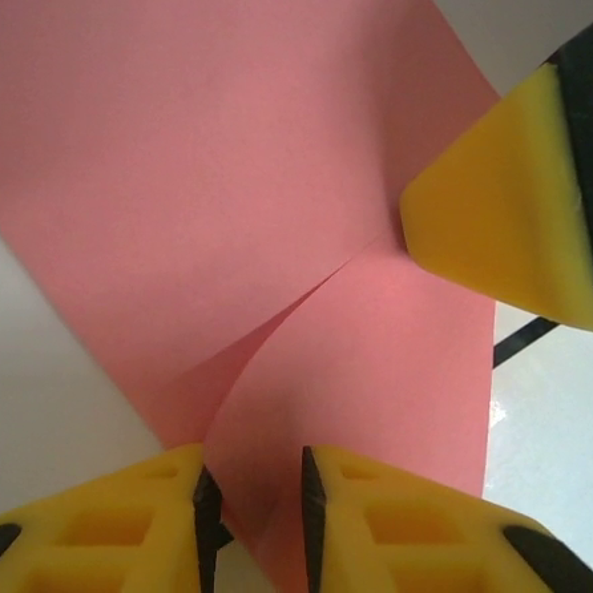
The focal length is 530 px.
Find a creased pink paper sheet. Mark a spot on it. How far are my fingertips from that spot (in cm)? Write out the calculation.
Where the fingertips would meet: at (262, 468), depth ≈ 9.4 cm
Creased pink paper sheet: at (186, 133), depth ≈ 10.0 cm
Forward = object depth - fingertip depth = 10.0 - 9.4 = 0.6 cm
Right of the fingertips ≈ -1.4 cm
Down from the fingertips ≈ -6.1 cm
Total distance = sqrt(forward^2 + right^2 + down^2) = sqrt(0.6^2 + (-1.4)^2 + (-6.1)^2) = 6.3 cm
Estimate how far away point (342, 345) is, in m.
0.102
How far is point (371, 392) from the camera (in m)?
0.103
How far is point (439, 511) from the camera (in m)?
0.068
